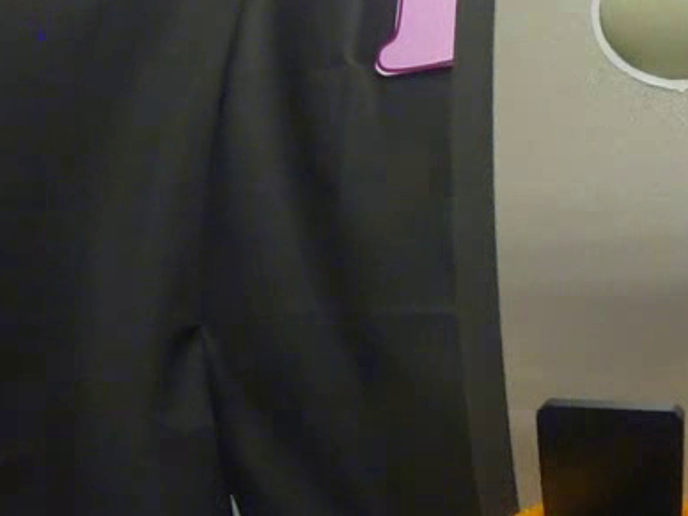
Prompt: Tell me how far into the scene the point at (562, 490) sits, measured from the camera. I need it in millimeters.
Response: 105 mm.

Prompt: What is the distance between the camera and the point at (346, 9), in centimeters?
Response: 55.1 cm.

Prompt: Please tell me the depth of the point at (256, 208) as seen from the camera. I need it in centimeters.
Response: 57.4 cm.

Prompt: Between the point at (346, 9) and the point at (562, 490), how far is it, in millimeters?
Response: 567 mm.

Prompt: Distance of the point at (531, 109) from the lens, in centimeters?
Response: 14.3 cm.

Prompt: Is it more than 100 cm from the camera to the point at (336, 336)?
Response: No.

